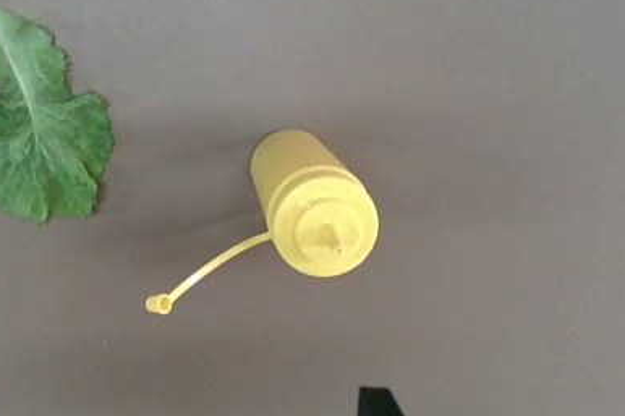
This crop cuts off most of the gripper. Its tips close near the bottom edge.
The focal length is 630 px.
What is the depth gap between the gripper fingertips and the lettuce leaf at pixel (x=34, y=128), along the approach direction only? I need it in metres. The lettuce leaf at pixel (x=34, y=128) is 0.333 m ahead.
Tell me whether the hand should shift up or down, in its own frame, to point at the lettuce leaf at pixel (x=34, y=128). In the tool frame, pointing straight at the lettuce leaf at pixel (x=34, y=128) requires the gripper to move up.
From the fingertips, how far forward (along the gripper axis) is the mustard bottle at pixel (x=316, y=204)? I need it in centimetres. I'd say 19.1 cm.
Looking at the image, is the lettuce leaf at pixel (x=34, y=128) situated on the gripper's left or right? Left, that's it.
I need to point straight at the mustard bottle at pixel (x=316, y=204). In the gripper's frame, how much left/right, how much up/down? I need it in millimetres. To center the mustard bottle at pixel (x=316, y=204) on the tool axis, the gripper moves 66 mm to the right and 21 mm up.
